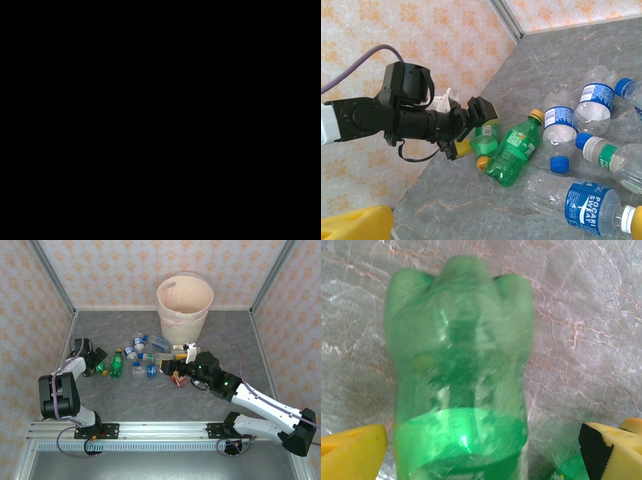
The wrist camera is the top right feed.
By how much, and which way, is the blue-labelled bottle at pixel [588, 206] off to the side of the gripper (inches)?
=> 4 in to the right
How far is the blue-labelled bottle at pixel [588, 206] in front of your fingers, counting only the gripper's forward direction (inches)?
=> 6 in
